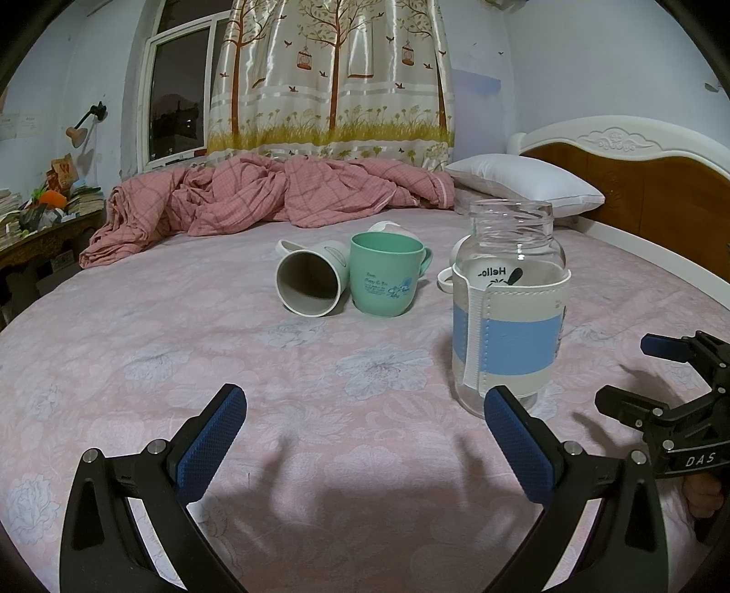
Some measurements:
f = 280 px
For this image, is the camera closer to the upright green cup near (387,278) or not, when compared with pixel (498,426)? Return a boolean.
False
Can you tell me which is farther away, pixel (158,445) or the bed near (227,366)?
I think the bed near (227,366).
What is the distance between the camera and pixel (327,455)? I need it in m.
Estimated at 0.15 m.
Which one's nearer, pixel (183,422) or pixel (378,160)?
The closer one is pixel (183,422).
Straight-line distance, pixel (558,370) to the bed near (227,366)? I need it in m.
I get 0.30 m.
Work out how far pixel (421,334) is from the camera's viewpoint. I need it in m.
Maybe 0.28 m.
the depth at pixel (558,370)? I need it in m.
Approximately 0.20 m.
